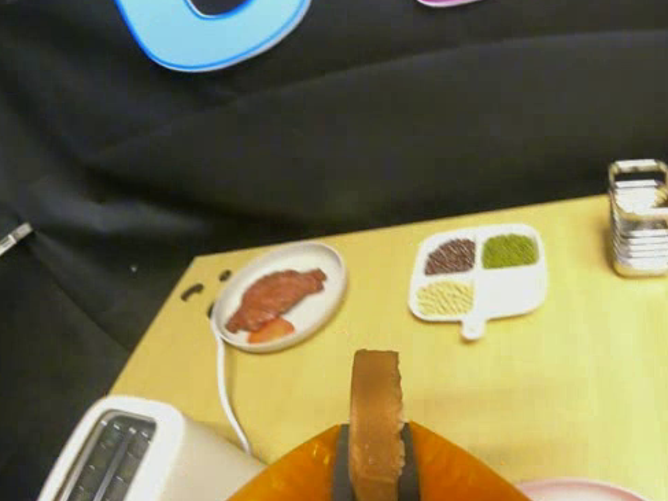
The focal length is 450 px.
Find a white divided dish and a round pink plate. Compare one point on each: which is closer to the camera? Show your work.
White divided dish: at (506, 287), depth ≈ 48.1 cm
Round pink plate: at (579, 500), depth ≈ 26.3 cm
Comparison: 26.3 < 48.1
Answer: round pink plate
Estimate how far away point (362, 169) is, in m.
0.645
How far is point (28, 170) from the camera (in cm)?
66.5
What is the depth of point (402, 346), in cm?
48.5
